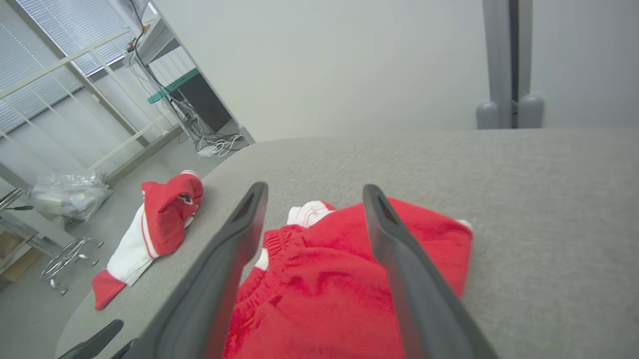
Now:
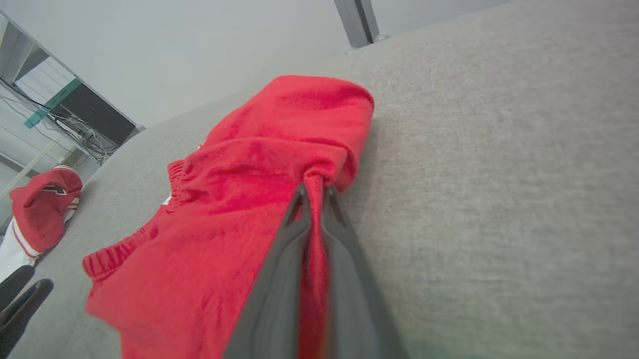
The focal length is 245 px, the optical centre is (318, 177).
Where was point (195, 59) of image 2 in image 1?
[313, 80]
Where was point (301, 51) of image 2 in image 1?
[427, 93]
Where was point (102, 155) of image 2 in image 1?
[198, 138]
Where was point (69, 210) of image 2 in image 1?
[190, 217]
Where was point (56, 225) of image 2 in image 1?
[178, 232]
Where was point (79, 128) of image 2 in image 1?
[186, 111]
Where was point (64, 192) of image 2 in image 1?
[190, 201]
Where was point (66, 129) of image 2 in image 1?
[177, 110]
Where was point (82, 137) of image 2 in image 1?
[186, 118]
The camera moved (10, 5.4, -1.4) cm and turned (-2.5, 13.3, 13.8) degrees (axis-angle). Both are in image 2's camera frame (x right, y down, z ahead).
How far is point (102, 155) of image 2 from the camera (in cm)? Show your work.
Same point in image 1: (198, 138)
Lens distortion: too large to triangulate
Estimated depth ≈ 185.5 cm
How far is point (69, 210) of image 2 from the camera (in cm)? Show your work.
Same point in image 1: (190, 217)
Lens distortion: too large to triangulate
Estimated depth ≈ 33.9 cm
